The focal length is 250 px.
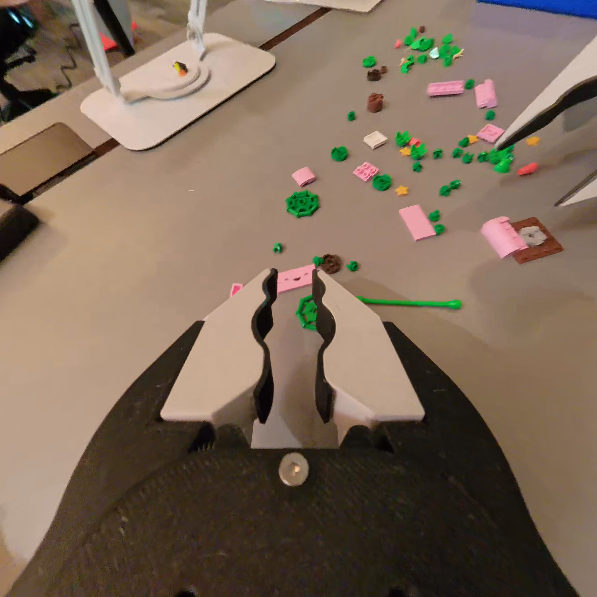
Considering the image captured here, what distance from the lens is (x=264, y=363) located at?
7.8 cm

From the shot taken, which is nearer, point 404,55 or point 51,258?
point 51,258

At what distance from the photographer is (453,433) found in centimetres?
6.0

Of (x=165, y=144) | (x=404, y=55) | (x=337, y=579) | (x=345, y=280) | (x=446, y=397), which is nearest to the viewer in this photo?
(x=337, y=579)

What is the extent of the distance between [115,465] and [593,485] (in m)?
0.210

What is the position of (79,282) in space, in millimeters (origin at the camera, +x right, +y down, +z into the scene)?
(-185, -14, 212)

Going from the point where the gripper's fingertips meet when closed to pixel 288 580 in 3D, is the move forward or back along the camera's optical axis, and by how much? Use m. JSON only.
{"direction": "back", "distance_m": 0.115}

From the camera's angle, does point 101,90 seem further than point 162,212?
Yes

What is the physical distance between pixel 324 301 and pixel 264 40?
0.449 meters

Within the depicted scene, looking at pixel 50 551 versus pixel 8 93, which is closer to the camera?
pixel 50 551

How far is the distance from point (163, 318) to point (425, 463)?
0.622 ft

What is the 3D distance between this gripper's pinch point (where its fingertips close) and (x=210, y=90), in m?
0.309

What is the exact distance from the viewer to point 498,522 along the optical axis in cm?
4.6

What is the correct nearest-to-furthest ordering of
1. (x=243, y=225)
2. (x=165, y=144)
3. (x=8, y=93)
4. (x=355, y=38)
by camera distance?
(x=243, y=225) → (x=165, y=144) → (x=355, y=38) → (x=8, y=93)

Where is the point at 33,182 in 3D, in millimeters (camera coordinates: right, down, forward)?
(-291, -127, 275)

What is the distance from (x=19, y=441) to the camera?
16.3cm

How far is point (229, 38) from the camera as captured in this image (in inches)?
14.19

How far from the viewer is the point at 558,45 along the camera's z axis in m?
0.282

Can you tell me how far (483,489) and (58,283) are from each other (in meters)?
0.297

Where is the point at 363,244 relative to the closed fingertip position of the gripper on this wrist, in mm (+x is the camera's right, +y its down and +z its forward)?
(52, -28, 48)

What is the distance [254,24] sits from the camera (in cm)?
38.0

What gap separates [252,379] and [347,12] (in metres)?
0.538

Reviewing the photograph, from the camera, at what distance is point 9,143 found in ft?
1.021

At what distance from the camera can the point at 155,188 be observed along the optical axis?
25.1 centimetres

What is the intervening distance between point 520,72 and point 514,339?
0.306 m

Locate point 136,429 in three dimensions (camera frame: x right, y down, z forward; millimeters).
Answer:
(-39, 32, 60)

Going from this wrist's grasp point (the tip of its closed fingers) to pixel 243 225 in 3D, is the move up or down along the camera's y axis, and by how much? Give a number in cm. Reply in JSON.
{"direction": "up", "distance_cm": 5.0}
